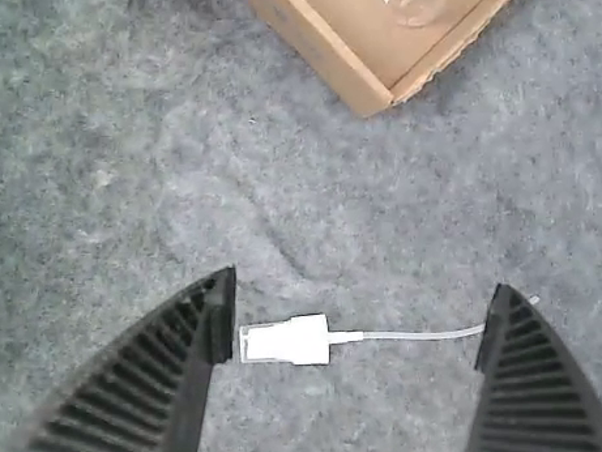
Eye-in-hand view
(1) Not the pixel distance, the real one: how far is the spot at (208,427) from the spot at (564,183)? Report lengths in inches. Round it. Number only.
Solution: 8
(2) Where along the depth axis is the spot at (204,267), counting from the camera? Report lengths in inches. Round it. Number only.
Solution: 11
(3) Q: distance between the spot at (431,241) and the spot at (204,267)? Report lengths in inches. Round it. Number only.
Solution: 4
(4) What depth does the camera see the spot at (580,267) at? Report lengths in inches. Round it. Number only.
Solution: 12
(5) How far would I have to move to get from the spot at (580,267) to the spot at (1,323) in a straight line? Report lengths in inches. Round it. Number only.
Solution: 11
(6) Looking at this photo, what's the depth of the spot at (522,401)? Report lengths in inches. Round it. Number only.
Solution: 4
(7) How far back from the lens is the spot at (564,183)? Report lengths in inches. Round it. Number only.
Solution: 12
